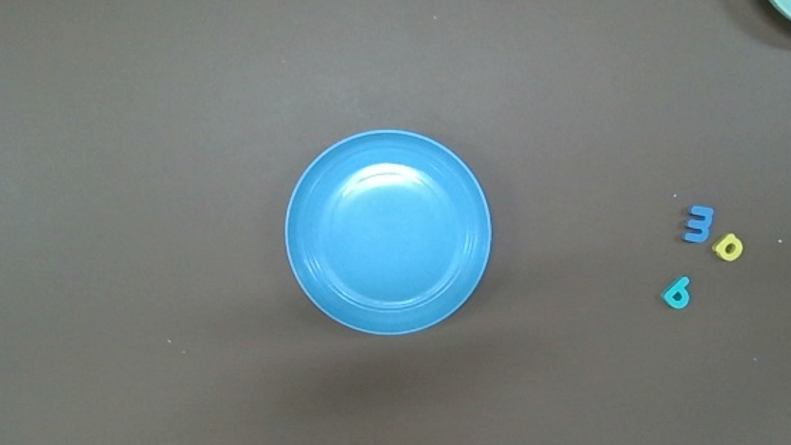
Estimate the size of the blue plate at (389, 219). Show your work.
Real size ≈ 19.8 cm
Opposite edges: (388, 130), (388, 334)
Size in the image = 334 - 130 = 204 px
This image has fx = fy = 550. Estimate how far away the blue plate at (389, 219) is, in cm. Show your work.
Distance from the camera = focal length × real size / size in the image = 550 × 19.8 / 204 = 53.4 cm
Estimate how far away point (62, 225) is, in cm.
54.0
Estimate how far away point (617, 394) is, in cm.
58.6
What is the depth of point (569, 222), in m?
0.554
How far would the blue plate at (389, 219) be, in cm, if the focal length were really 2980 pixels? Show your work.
Distance from the camera = focal length × real size / size in the image = 2980 × 19.8 / 204 = 289.2 cm
